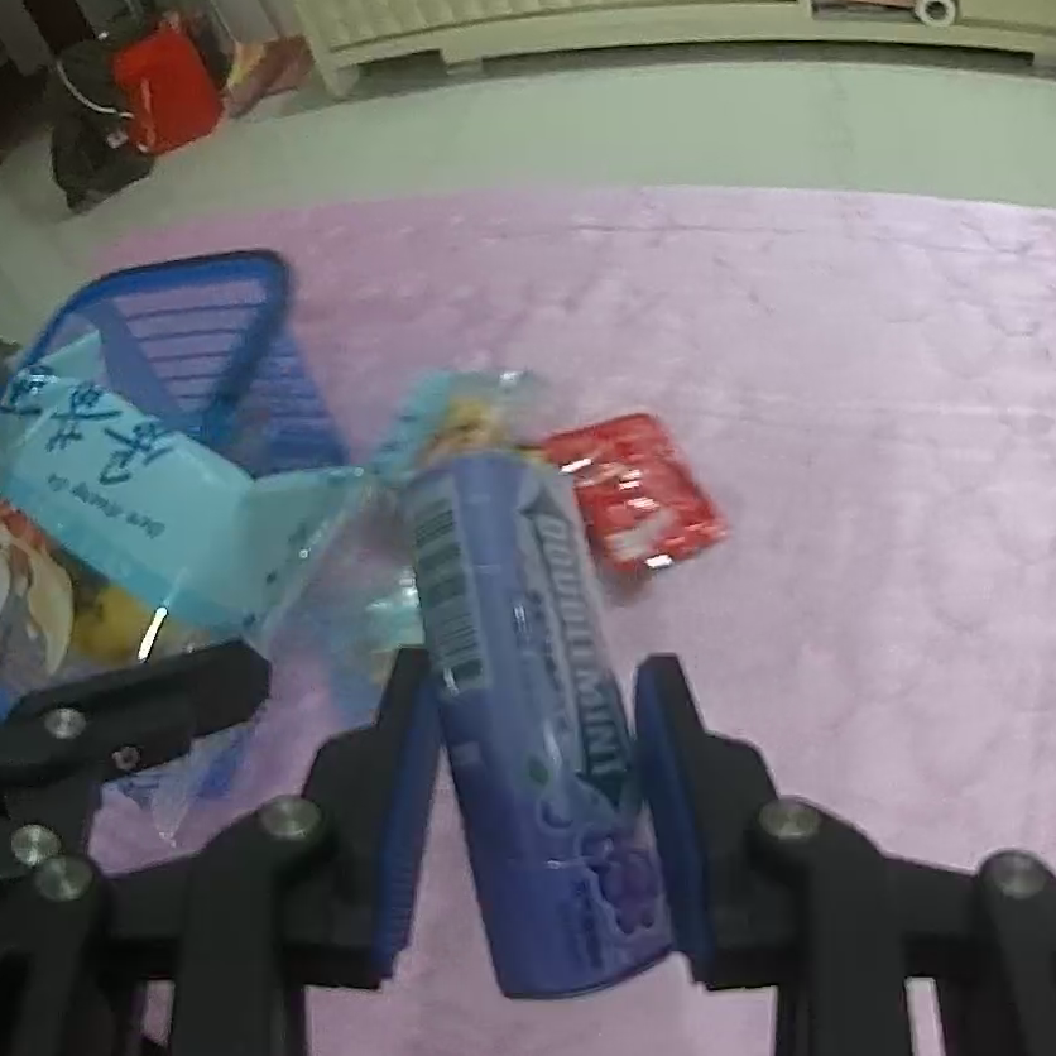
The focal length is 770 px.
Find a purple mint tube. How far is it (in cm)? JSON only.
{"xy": [534, 692], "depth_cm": 9.9}
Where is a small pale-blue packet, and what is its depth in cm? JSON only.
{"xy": [459, 421], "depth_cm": 36.9}
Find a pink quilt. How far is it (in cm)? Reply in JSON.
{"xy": [1040, 503], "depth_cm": 30.4}
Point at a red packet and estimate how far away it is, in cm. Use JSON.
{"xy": [636, 497], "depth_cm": 35.4}
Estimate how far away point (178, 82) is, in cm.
166.5
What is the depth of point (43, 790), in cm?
9.2
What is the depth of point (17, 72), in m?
2.92
